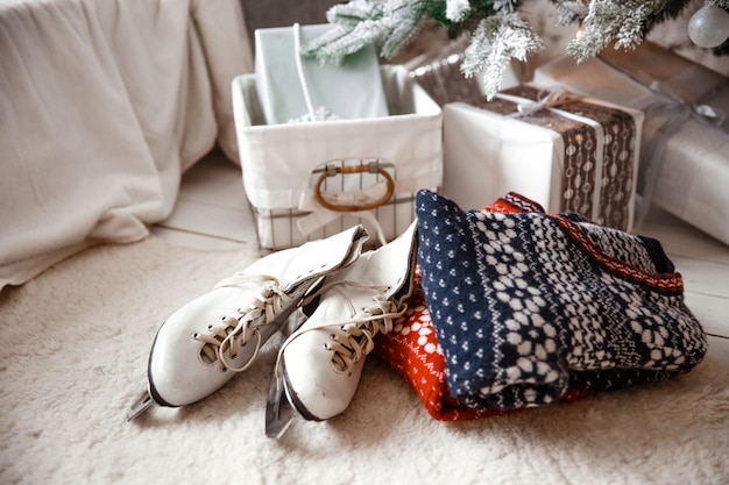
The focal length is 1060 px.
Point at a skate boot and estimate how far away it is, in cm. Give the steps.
Position in the image: (238, 319)
Opposite edges: (128, 414), (361, 226)
Apparent span = √((361 − 128)² + (414 − 226)²) = 299 px
Real span ≈ 31.7 cm
Depth = focal length × real span ÷ apparent span = 1060 × 31.7 ÷ 299 = 112.4 cm
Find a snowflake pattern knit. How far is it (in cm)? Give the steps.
Position in the image: (547, 305)
Opposite edges: (422, 275), (706, 344)
Apparent span = √((706 − 422)² + (344 − 275)²) = 292 px
Real span ≈ 29.3 cm
Depth = focal length × real span ÷ apparent span = 1060 × 29.3 ÷ 292 = 106.4 cm
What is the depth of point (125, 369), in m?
1.160
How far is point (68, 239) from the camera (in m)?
1.349
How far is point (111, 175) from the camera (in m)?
1.421
